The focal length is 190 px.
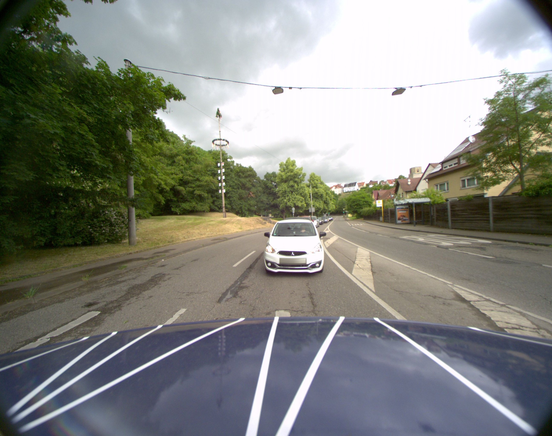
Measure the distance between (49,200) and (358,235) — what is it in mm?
17071

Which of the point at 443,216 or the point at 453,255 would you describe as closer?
the point at 453,255

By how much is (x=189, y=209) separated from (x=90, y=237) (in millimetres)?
28759

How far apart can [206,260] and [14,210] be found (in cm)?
573

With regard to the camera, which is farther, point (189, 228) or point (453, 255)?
point (189, 228)

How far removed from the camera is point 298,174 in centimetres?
4586

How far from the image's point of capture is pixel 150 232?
16.0 metres

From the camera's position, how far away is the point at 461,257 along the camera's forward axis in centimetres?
721

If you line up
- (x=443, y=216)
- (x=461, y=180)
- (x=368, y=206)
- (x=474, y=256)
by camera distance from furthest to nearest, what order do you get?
(x=368, y=206) > (x=461, y=180) > (x=443, y=216) > (x=474, y=256)

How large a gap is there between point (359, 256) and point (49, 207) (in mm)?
11531

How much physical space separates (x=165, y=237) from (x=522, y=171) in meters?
21.1

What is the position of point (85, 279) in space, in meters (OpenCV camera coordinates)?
(-5.50, 1.70, 5.57)

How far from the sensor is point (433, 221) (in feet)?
59.6

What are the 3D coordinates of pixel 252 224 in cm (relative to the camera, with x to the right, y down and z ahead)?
(-332, 66, 2659)

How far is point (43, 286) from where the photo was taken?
16.8 feet

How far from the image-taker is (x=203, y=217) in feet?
110

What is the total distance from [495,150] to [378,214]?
952 inches

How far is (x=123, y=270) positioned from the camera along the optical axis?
19.9ft

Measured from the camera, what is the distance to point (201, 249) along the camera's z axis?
1052 centimetres

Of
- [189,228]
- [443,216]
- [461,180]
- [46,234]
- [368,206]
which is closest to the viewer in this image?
[46,234]

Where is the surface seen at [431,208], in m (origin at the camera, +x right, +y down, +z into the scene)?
(14.28, -1.05, 17.86)

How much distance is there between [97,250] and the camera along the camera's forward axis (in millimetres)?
9515

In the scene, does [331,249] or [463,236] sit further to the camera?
[463,236]
